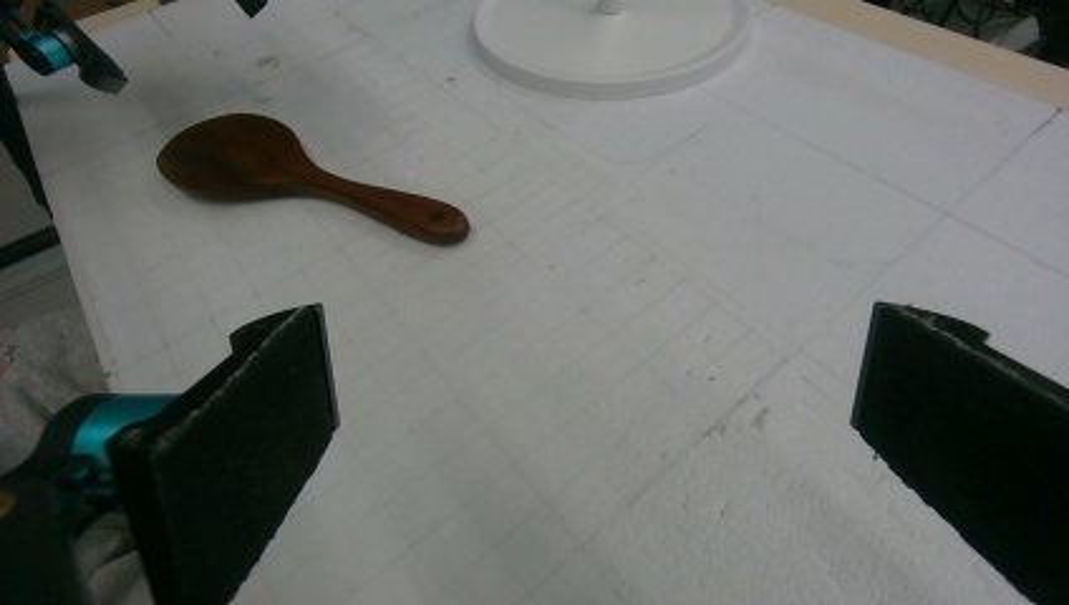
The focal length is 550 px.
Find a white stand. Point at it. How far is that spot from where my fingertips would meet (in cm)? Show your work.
Where the fingertips would meet: at (577, 334), depth ≈ 11.2 cm
White stand: at (588, 49), depth ≈ 38.4 cm
Forward = object depth - fingertip depth = 38.4 - 11.2 = 27.2 cm
Right of the fingertips ≈ 3.0 cm
Down from the fingertips ≈ -18.4 cm
Total distance = √(forward² + right² + down²) = √(27.2² + 3.0² + (-18.4)²) = 33.0 cm
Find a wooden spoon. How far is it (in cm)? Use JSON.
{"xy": [235, 157], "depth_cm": 33.2}
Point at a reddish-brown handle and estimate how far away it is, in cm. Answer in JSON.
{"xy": [417, 215], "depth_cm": 29.0}
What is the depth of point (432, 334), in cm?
25.7
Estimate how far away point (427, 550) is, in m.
0.198
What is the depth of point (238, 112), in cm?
38.7
